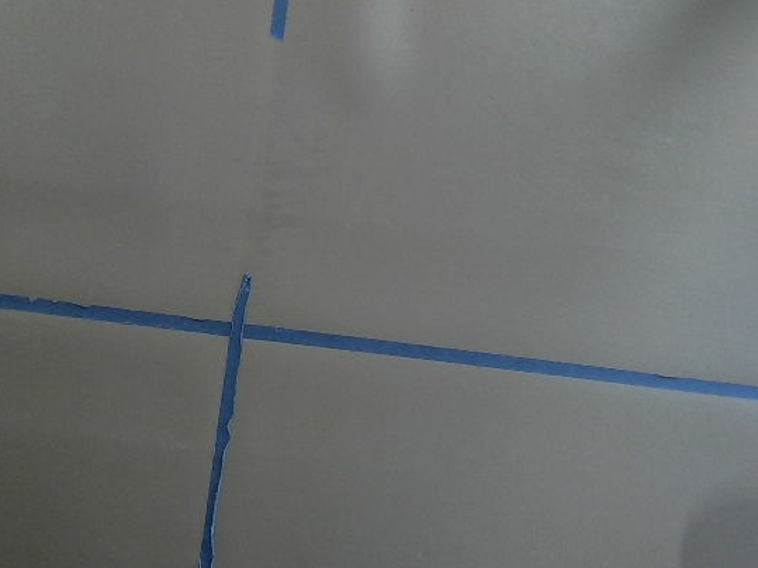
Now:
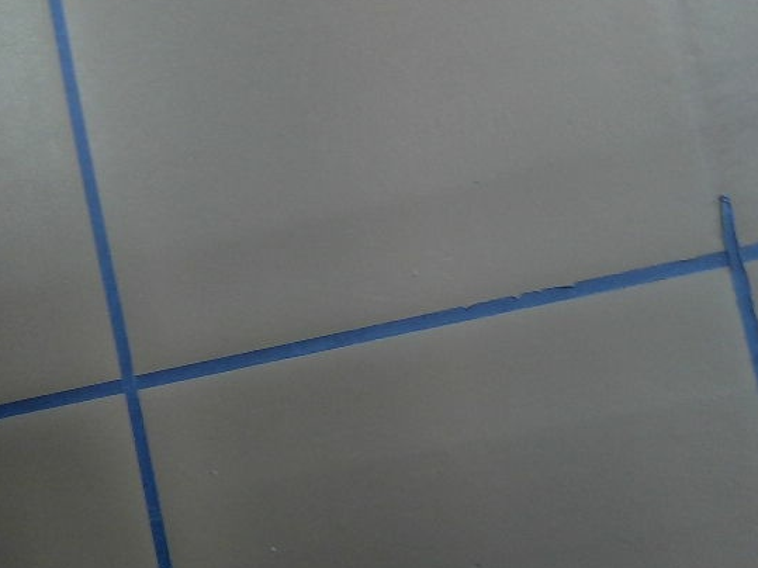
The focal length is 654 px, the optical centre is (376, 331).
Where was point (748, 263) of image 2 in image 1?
[246, 340]
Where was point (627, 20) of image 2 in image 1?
[224, 95]
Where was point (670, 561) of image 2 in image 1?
out of view
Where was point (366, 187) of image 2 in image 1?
out of view
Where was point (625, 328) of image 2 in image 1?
[119, 361]
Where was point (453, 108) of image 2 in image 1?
[42, 108]
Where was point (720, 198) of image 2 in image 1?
[243, 276]
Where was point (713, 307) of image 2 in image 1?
[202, 368]
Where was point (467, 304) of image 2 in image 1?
out of view
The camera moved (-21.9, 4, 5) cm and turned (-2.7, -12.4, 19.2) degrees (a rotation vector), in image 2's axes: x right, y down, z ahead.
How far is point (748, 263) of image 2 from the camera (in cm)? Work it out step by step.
Same point in image 1: (246, 340)
Lens distortion: small
With the camera's turn undone = (246, 340) rotated by (2.7, 12.4, -19.2) degrees = (392, 328)
Parallax in x = 392 - 748 = -356 px
Pixels from centre = 392 - 376 = 16 px
Depth = (focal length × move right - pixels from centre × move ahead) / parallax = (654 × (-21.9) - 16 × 5) / (-356) = (-14322.6 - 80) / (-356) = -14402.6 / (-356) = 40.5 cm
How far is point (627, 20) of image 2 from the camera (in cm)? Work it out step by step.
Same point in image 1: (224, 95)
Lens distortion: small
With the camera's turn undone = (224, 95) rotated by (2.7, 12.4, -19.2) degrees = (292, 109)
Parallax in x = 292 - 627 = -335 px
Pixels from centre = 292 - 376 = -84 px
Depth = (focal length × move right - pixels from centre × move ahead) / parallax = (654 × (-21.9) - (-84) × 5) / (-335) = (-14322.6 - (-420)) / (-335) = -13902.6 / (-335) = 41.5 cm
